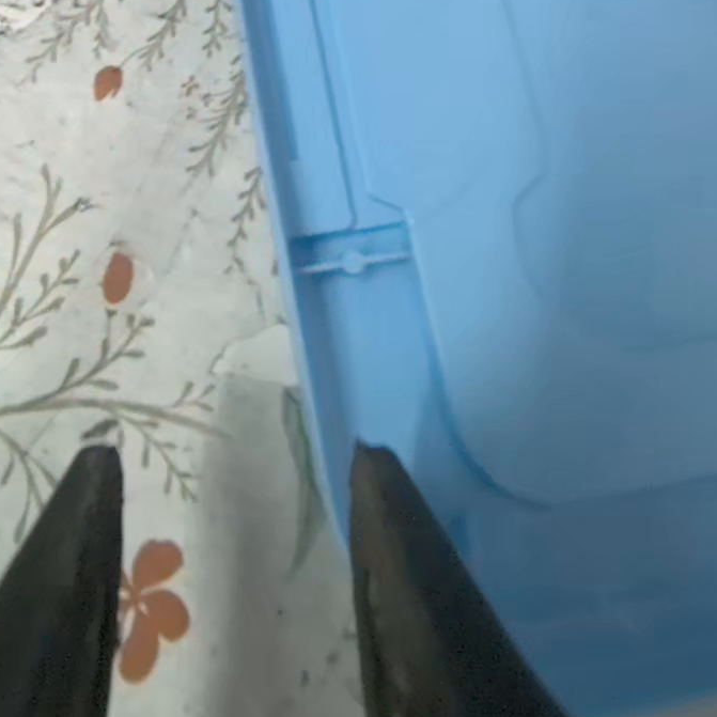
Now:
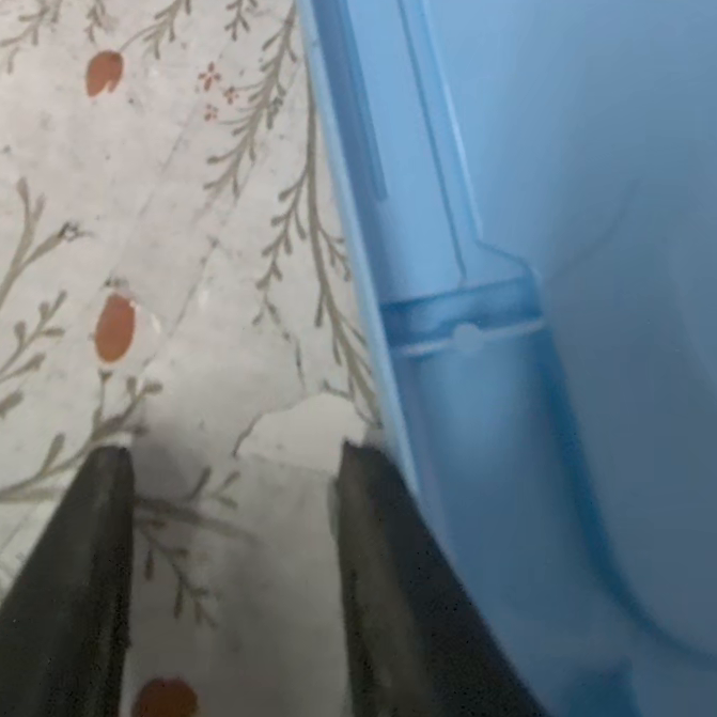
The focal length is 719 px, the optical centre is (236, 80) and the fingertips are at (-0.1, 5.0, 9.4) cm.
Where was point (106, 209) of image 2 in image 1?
[110, 187]
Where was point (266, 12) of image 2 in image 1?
[234, 35]
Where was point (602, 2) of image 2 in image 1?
[480, 26]
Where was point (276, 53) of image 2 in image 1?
[241, 67]
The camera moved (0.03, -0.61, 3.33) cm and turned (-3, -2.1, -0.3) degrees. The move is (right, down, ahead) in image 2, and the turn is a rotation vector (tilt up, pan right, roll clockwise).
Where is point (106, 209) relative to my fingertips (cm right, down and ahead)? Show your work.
Same point in image 1: (110, 187)
Lens distortion: small
With the camera's turn undone = (110, 187) rotated by (3, 2.1, 0.3) degrees = (137, 148)
Disparity in y = 148 - 209 = -61 px
Pixels from centre = 148 - 80 = 68 px
Depth = (focal length * move down - pixels from centre * move ahead) / disparity = (719 * (-0.61) - 68 * 3.33) / (-61) = (-438.59 - 226.44) / (-61) = -665.03 / (-61) = 10.9 cm
Right of the camera ≈ -2.0 cm
Down from the camera ≈ 1.8 cm
From the fingertips = (right, down, depth) - fingertips = (-2.0, 1.8, 10.9) - (-0.1, 5.0, 9.4) = (-1.9, -3.2, 1.5) cm
Between the fingers? no
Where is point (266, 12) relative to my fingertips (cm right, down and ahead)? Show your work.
Same point in image 1: (234, 35)
Lens distortion: small
With the camera's turn undone = (234, 35) rotated by (3, 2.1, 0.3) degrees = (261, -3)
Disparity in y = -3 - 12 = -15 px
Pixels from centre = -3 - 80 = -83 px
Depth = (focal length * move down - pixels from centre * move ahead) / disparity = (719 * (-0.61) - (-83) * 3.33) / (-15) = (-438.59 - (-276.39)) / (-15) = -162.2 / (-15) = 10.8 cm
Right of the camera = (x - centre x) * depth / focal length = (266 - 236) * 10.8 / 719 = 0.5 cm
Down from the camera = (y - centre y) * depth / focal length = (12 - 80) * 10.8 / 719 = -1.0 cm
From the fingertips = (right, down, depth) - fingertips = (0.5, -1.0, 10.8) - (-0.1, 5.0, 9.4) = (0.6, -6.0, 1.4) cm
Between the fingers? no
